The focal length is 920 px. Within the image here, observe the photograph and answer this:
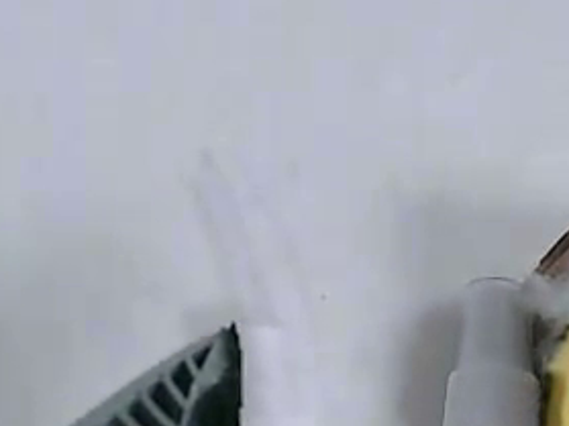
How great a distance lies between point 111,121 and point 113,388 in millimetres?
73

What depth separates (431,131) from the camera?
261 mm

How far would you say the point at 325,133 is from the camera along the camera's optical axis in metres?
0.253

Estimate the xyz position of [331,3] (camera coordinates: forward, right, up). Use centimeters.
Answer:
(27.8, 1.4, 6.4)

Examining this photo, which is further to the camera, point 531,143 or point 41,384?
point 531,143

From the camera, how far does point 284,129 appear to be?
0.252 metres

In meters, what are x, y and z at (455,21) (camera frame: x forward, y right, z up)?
(0.284, 0.053, 0.060)

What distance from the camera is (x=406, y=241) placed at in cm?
24.0

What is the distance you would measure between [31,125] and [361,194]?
8.7 centimetres

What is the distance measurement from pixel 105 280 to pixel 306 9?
0.107m

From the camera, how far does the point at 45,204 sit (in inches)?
8.90

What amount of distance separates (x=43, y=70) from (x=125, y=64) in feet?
0.071

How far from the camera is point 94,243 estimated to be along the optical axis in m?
0.224

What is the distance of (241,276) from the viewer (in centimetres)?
22.6

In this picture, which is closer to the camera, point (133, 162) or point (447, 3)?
point (133, 162)

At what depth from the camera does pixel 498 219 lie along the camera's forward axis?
249 millimetres

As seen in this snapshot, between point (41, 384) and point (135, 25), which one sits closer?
point (41, 384)

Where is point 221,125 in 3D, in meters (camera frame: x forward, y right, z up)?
(0.249, -0.017, 0.024)

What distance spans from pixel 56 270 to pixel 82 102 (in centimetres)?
4.9

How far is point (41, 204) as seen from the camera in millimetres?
226

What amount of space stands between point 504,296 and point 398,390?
34 millimetres
